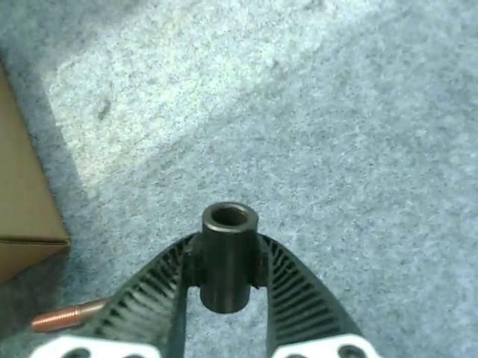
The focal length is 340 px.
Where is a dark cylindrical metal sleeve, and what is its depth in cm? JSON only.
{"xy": [229, 242], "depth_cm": 11.0}
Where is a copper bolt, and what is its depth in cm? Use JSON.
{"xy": [72, 316], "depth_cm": 16.7}
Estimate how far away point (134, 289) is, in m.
0.095
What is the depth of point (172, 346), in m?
0.078
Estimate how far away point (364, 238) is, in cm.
16.5
